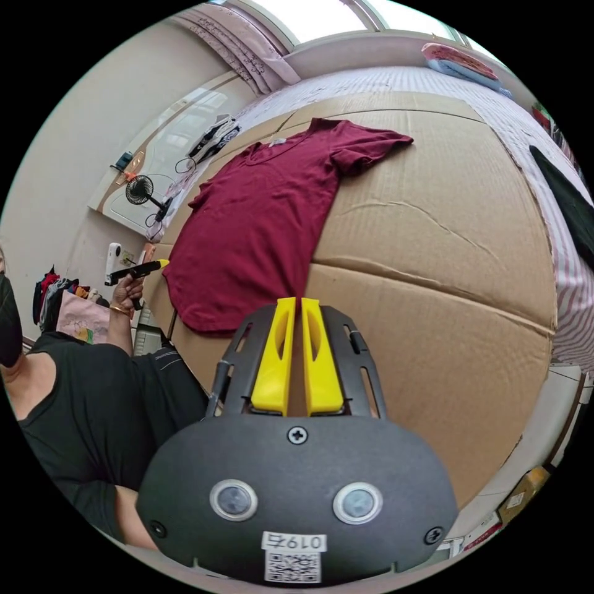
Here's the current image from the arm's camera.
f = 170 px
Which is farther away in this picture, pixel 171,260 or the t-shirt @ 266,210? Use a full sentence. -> From the camera's viewpoint, the farther of pixel 171,260 and the t-shirt @ 266,210 is pixel 171,260.
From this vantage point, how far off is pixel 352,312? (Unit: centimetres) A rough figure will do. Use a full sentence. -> The estimated depth of pixel 352,312 from the camera is 16 cm.
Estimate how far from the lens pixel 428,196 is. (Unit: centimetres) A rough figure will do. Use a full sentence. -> Along the camera's viewing axis, pixel 428,196 is 14 cm out.
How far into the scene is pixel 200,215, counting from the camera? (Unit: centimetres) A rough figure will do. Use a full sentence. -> From the lens, pixel 200,215 is about 40 cm away.
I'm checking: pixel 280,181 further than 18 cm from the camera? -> yes
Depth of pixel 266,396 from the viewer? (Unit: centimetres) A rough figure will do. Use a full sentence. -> Pixel 266,396 has a depth from the camera of 6 cm.
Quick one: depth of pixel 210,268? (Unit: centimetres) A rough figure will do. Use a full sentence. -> The z-distance from the camera to pixel 210,268 is 29 cm.
